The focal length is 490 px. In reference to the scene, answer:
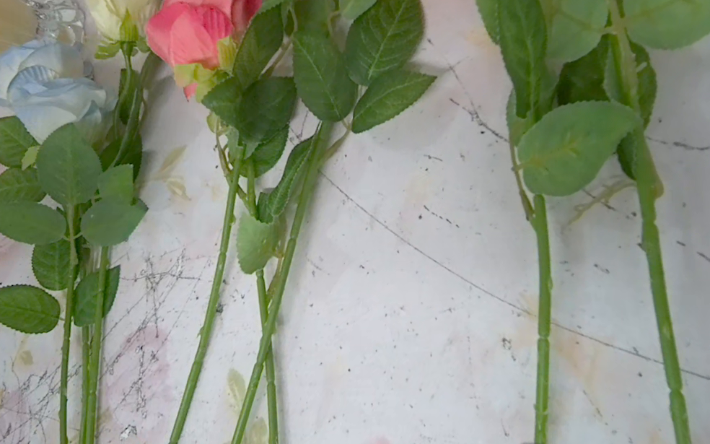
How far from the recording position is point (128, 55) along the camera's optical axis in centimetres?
36.4

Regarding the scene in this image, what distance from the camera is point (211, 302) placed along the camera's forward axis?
309 mm

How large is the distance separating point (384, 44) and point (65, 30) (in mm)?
340

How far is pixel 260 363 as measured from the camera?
0.903 ft

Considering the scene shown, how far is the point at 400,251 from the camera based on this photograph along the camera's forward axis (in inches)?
10.09

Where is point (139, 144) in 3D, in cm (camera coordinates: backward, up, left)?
(-37.0, 5.7, 16.8)

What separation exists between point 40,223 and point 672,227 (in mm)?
391

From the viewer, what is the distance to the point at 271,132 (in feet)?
0.959

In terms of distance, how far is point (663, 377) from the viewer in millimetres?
196

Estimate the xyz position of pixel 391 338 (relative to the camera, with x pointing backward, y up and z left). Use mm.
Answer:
(-252, -55, -18)

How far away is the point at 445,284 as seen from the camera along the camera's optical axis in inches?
9.54

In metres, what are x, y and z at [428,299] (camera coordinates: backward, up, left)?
(-0.246, -0.036, -0.036)

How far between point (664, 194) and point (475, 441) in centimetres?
12.8

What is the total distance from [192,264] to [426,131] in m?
0.181

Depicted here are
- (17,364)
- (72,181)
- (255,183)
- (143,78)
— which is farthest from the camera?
(17,364)

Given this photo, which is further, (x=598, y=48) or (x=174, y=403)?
(x=174, y=403)

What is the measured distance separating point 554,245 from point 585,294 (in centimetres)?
2.3

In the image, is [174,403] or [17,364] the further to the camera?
[17,364]

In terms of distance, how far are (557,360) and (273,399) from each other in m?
0.151

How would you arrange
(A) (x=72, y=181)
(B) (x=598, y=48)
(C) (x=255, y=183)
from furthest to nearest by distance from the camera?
(A) (x=72, y=181) → (C) (x=255, y=183) → (B) (x=598, y=48)

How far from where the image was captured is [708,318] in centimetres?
19.1

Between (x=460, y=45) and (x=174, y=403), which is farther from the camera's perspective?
(x=174, y=403)

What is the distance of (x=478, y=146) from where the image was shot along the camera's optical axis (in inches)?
9.62
